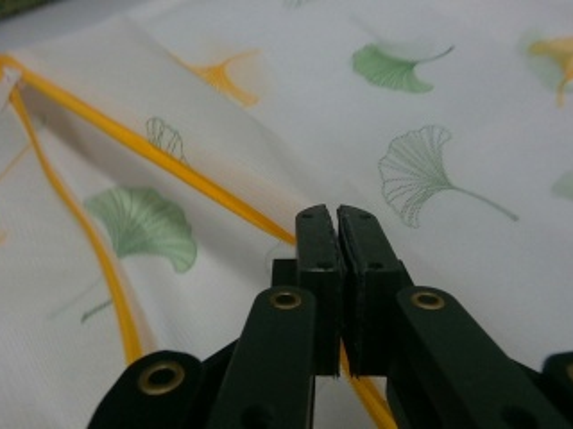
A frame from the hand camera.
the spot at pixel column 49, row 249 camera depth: 14.6 cm
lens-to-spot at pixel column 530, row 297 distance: 13.7 cm
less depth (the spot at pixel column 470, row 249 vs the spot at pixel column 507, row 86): the spot at pixel column 470, row 249
